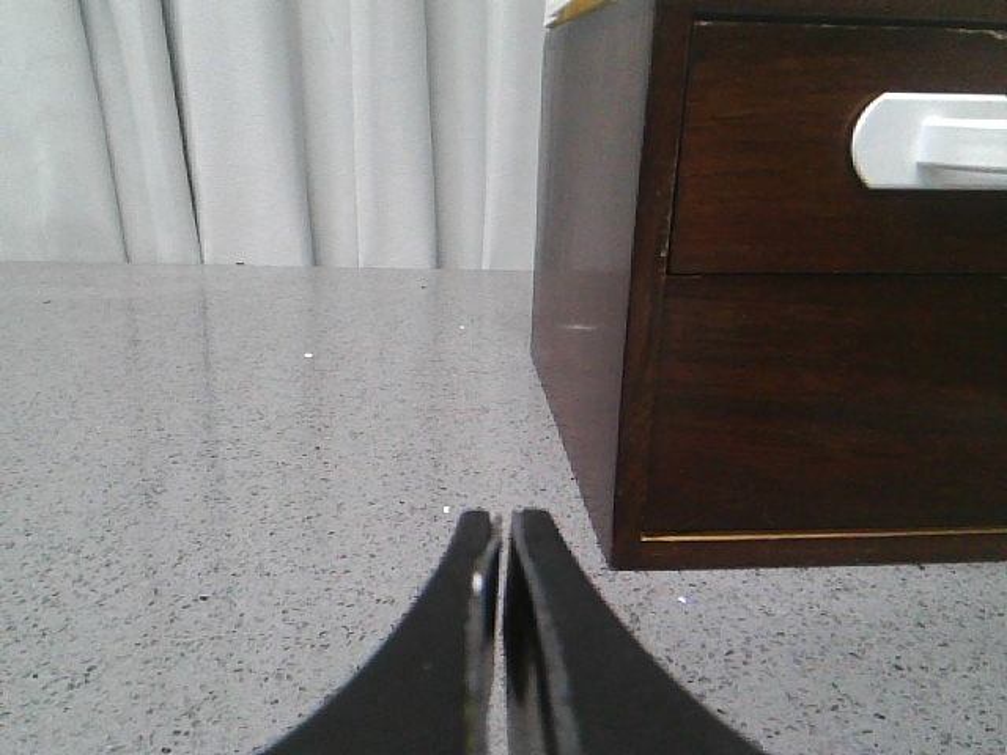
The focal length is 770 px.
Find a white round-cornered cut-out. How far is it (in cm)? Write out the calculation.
Pixel: (932, 140)
Edges: (928, 93), (928, 189)
Apparent span = 189 - 93 = 96 px
Real span ~ 3.0 cm
Distance = focal length * real span / apparent span = 770 * 3.0 / 96 = 24.1 cm
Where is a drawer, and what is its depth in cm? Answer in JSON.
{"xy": [779, 150], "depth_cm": 25.4}
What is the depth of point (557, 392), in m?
0.425
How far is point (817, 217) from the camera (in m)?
0.262
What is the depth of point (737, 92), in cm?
24.8
